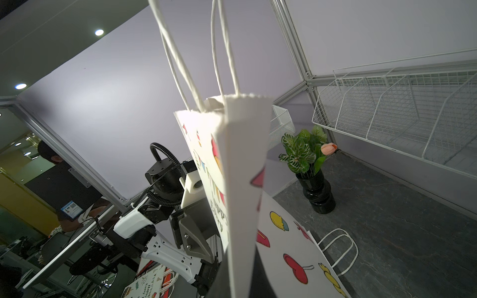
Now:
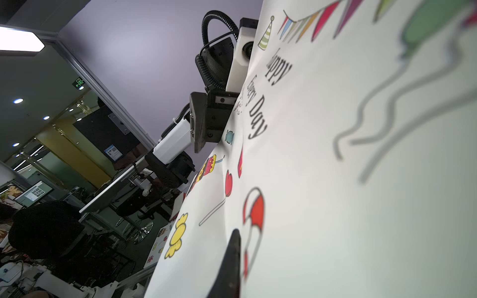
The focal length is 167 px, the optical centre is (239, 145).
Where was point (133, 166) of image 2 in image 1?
[95, 222]
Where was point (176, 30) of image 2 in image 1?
[145, 93]
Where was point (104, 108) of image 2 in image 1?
[63, 163]
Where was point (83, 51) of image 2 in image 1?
[45, 111]
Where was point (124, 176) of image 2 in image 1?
[84, 235]
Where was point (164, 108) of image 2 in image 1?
[132, 161]
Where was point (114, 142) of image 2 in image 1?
[74, 198]
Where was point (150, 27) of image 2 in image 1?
[120, 90]
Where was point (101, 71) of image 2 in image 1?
[64, 129]
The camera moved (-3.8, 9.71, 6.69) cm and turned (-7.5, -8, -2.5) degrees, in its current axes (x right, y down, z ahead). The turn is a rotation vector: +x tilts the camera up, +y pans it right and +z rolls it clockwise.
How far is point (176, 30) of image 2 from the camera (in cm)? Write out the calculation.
Match in image 1: (145, 93)
Lens distortion: small, but non-square pixels can throw off triangulation
Depth by eye ~ 62.8 cm
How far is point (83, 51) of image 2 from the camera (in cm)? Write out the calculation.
Match in image 1: (45, 111)
Lens distortion: small, but non-square pixels can throw off triangulation
Depth by eye ~ 63.3 cm
